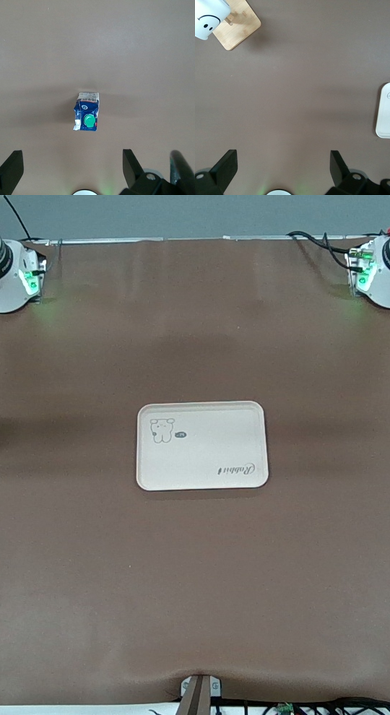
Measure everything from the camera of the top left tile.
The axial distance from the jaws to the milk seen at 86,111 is 0.309 meters.
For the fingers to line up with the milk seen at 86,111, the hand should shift 0.021 meters to the right.
